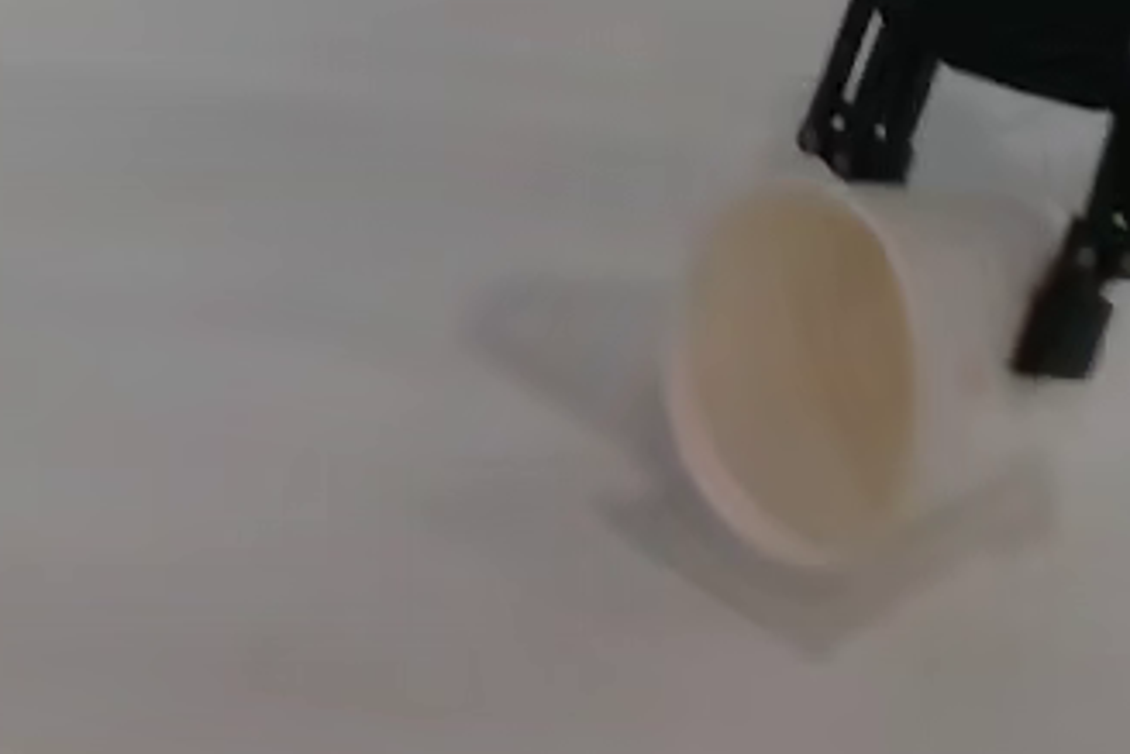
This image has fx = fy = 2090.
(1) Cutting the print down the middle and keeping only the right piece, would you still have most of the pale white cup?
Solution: Yes.
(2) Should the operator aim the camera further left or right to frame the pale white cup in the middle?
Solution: Right.
